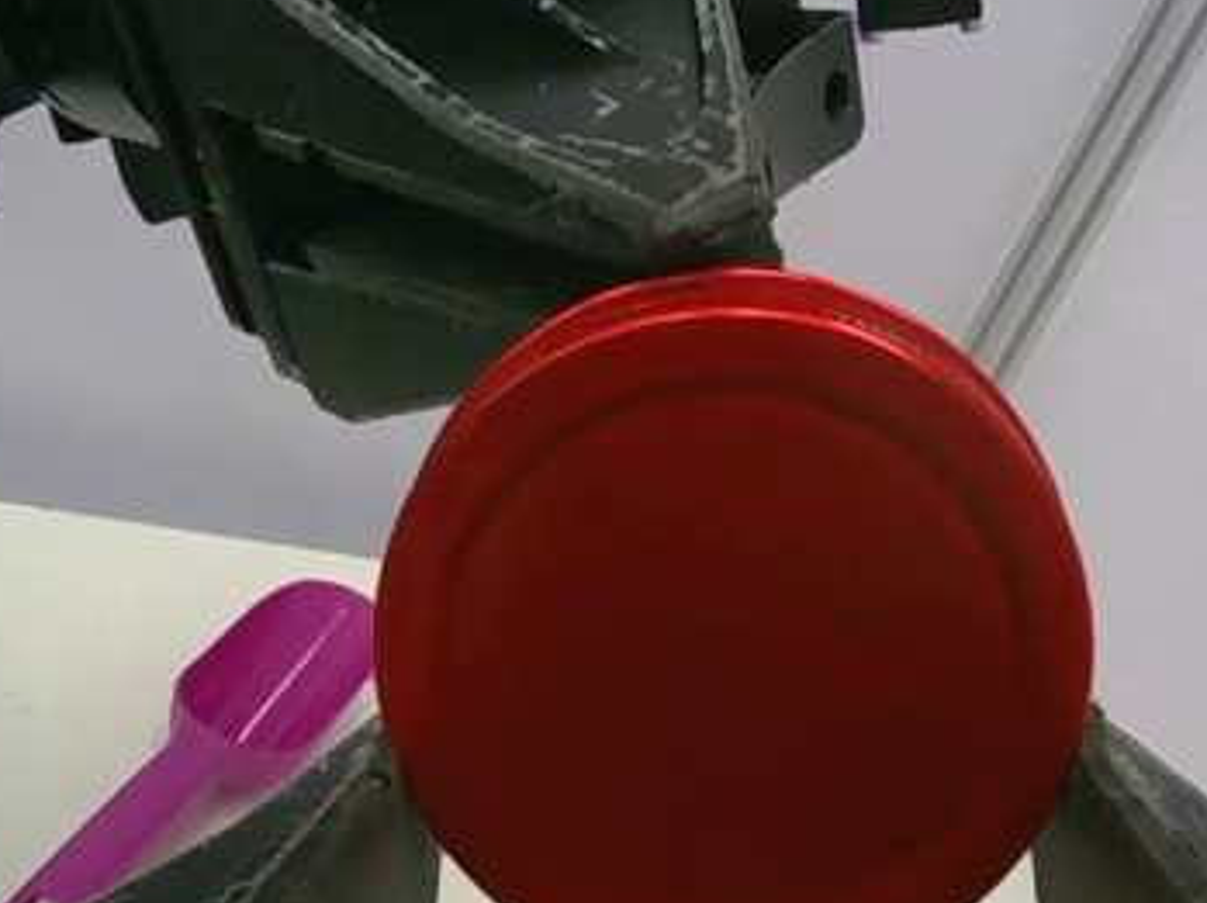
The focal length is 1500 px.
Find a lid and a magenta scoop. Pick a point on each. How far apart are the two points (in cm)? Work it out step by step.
Lid: at (734, 631), depth: about 12.3 cm
Magenta scoop: at (268, 690), depth: about 60.2 cm
Offset across the image: about 19.9 cm
Depth offset = 60.2 - 12.3 = 47.9 cm
Straight-line distance = sqrt(offset across the image^2 + depth offset^2) = sqrt(19.9^2 + 47.9^2) = 51.9 cm
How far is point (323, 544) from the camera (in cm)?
82.5
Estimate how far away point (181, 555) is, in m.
0.716
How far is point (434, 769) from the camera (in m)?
0.126
